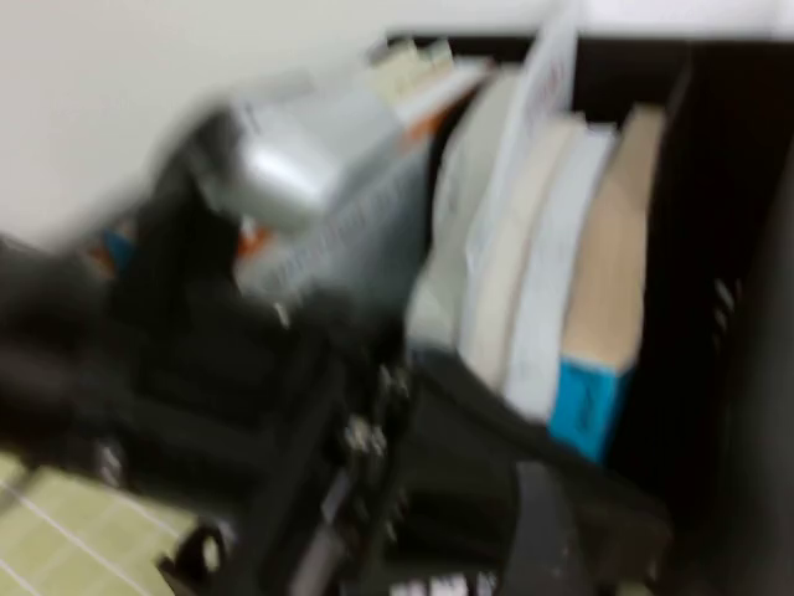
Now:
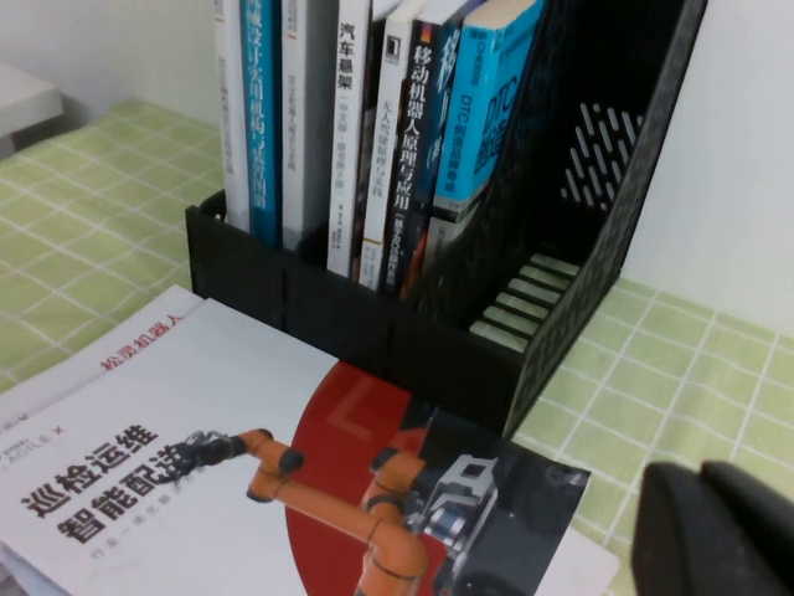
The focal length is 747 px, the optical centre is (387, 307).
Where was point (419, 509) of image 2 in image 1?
out of view
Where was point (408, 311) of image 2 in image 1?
out of view
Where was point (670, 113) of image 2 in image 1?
out of view
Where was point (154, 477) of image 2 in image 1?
out of view
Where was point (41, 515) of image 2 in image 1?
out of view
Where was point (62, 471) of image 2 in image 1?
out of view
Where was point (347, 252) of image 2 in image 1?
out of view
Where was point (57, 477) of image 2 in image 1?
out of view
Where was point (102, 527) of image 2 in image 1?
out of view
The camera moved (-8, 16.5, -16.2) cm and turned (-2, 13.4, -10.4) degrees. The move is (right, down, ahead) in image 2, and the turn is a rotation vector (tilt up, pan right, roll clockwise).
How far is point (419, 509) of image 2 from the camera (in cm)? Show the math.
In image 1: out of view, so can't triangulate
Estimated depth ≈ 40.2 cm
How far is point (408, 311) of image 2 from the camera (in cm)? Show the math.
In image 1: out of view, so can't triangulate
Estimated depth ≈ 43.4 cm
